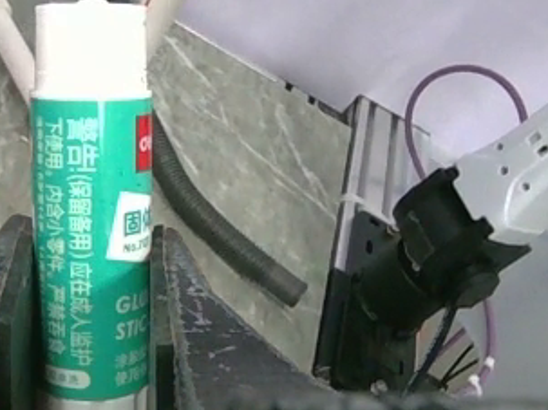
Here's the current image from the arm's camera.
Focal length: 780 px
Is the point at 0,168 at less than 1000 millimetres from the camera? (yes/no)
Yes.

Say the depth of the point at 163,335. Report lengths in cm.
Around 9.1 centimetres.

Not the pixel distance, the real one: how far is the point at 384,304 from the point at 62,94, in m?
Around 0.575 metres.

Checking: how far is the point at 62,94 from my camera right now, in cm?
Around 10.9 centimetres.

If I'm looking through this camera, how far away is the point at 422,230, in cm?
Around 61.3 centimetres.

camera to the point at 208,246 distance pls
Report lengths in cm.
Around 63.3 centimetres.

